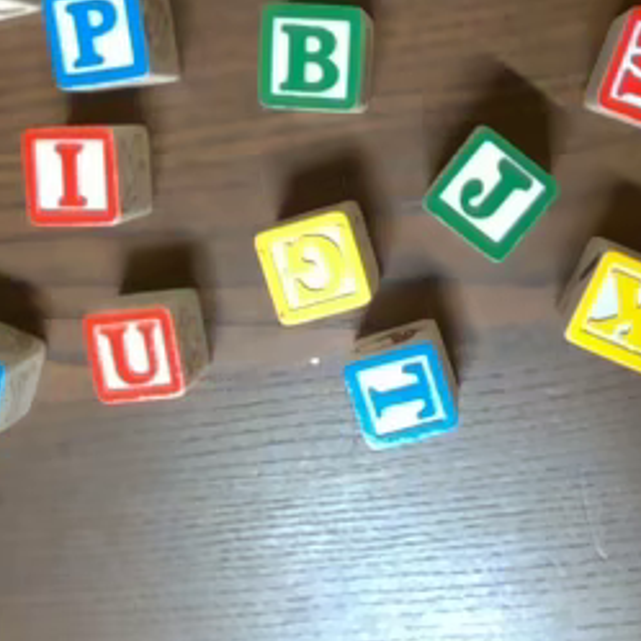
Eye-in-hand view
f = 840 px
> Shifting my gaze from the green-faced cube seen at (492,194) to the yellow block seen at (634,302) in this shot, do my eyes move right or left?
right
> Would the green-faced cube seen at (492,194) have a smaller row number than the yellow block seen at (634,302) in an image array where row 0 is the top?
yes
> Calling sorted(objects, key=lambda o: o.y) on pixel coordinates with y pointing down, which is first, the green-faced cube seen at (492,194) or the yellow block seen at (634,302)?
the green-faced cube
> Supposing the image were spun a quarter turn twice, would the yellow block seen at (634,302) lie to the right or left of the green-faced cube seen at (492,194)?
left
